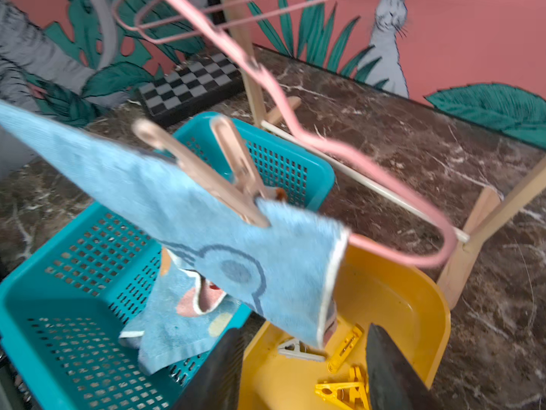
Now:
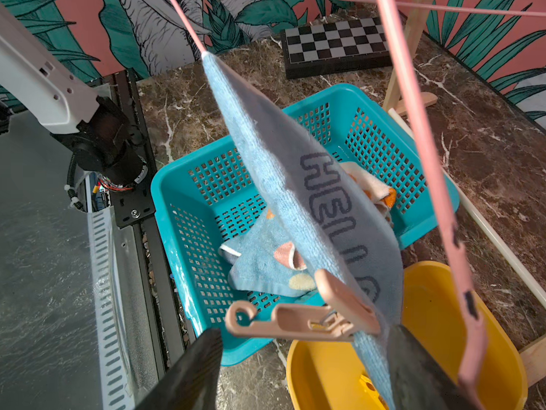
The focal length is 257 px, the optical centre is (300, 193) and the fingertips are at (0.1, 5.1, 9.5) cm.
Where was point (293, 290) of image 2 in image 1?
[216, 338]
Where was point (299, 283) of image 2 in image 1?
[219, 326]
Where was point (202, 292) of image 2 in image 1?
[106, 399]
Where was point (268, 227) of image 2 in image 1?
[165, 284]
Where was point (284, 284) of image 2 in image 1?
[206, 337]
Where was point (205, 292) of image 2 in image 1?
[112, 395]
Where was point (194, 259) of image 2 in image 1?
[90, 366]
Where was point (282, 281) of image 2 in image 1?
[203, 335]
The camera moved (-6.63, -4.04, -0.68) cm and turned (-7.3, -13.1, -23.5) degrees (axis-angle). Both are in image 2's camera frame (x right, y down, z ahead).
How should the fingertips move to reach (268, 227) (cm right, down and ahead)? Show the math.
Match in image 1: (165, 284)
Lens distortion: small
Corrected for the turn = (165, 284) rotated by (7.3, 13.1, 23.5) degrees = (219, 200)
Parallax in x = 219 - 268 = -49 px
Pixels from centre = 219 - 300 = -81 px
Depth = (focal length × move right - pixels from centre × move ahead) / parallax = (257 × (-6.63) - (-81) × (-0.68)) / (-49) = (-1703.91 - 55.08) / (-49) = -1758.99 / (-49) = 35.9 cm
Right of the camera ≈ -4.4 cm
Down from the camera ≈ 4.4 cm
Offset = (right, down, depth) - fingertips = (-4.4, 4.4, 35.9) - (0.1, 5.1, 9.5) = (-4.5, -0.7, 26.4) cm
Would closing now pinch that exact spot? no
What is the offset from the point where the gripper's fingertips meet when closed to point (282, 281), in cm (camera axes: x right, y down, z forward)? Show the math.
Match in image 1: (203, 335)
Lens distortion: small
Corrected for the turn = (203, 335) rotated by (7.3, 13.1, 23.5) degrees = (232, 255)
Parallax in x = 232 - 282 = -50 px
Pixels from centre = 232 - 300 = -68 px
Depth = (focal length × move right - pixels from centre × move ahead) / parallax = (257 × (-6.63) - (-68) × (-0.68)) / (-50) = (-1703.91 - 46.24) / (-50) = -1750.15 / (-50) = 35.0 cm
Right of the camera ≈ -2.4 cm
Down from the camera ≈ 11.2 cm
Offset = (right, down, depth) - fingertips = (-2.4, 11.2, 35.0) - (0.1, 5.1, 9.5) = (-2.5, 6.1, 25.5) cm
Would closing now pinch that exact spot? no
